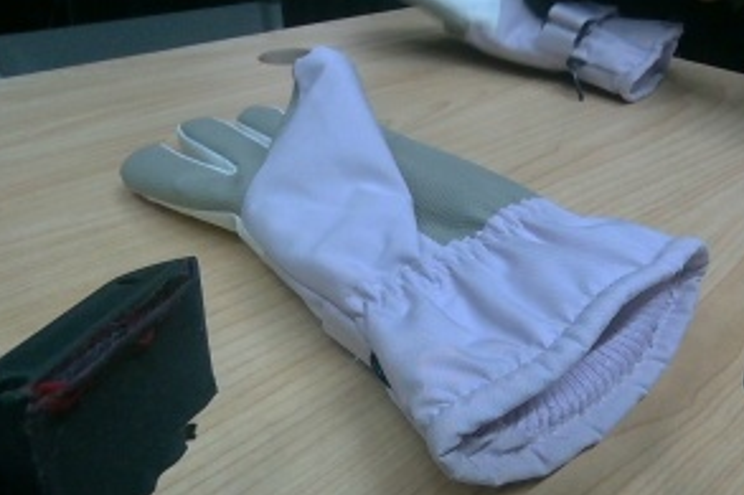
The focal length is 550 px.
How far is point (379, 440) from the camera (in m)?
0.15
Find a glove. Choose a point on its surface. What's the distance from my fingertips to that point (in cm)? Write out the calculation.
Where the fingertips would meet: at (473, 298), depth: about 11.4 cm
Glove: at (511, 305), depth: about 15.2 cm
Ahead = object depth - fingertip depth = 15.2 - 11.4 = 3.8 cm
Right of the fingertips: about 1.4 cm
Down from the fingertips: about 0.5 cm
Straight-line distance = sqrt(ahead^2 + right^2 + down^2) = sqrt(3.8^2 + 1.4^2 + 0.5^2) = 4.1 cm
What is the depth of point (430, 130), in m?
0.33
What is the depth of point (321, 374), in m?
0.17
